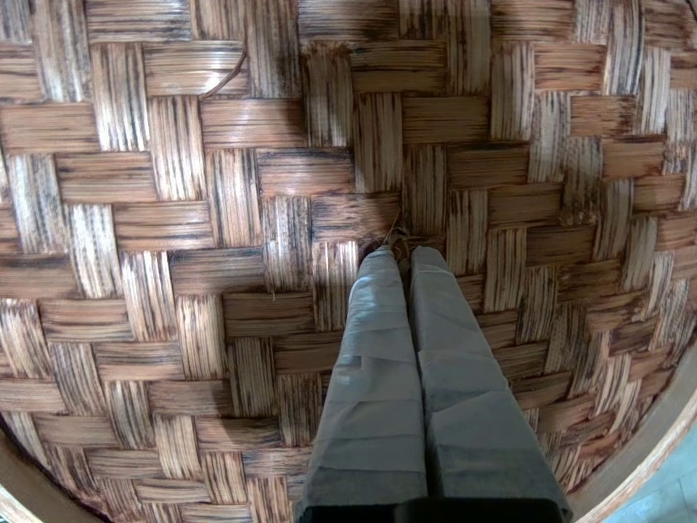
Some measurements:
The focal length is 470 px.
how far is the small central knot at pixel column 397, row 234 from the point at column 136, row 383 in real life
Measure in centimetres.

8.6

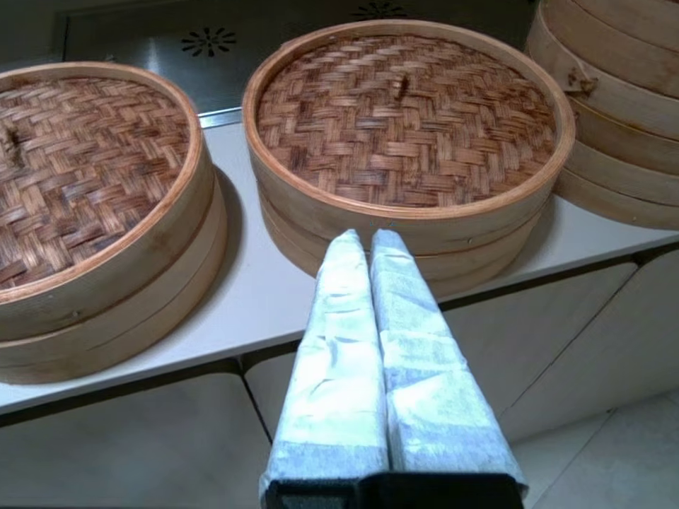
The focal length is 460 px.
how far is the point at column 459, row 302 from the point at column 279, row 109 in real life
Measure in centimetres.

22.1

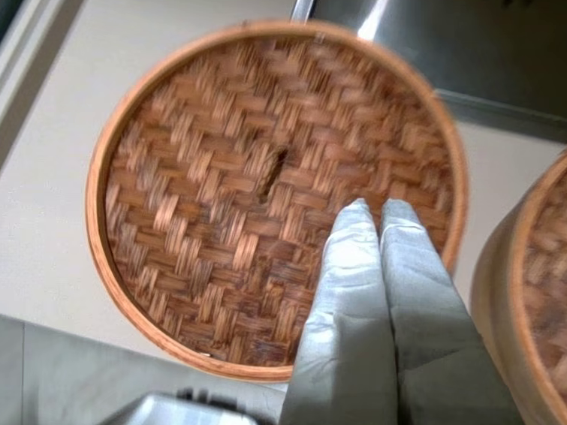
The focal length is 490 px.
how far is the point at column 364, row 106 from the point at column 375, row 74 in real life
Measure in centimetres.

2.5

